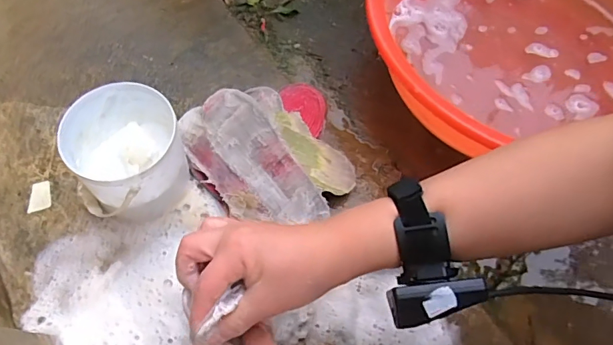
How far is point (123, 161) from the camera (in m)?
0.483
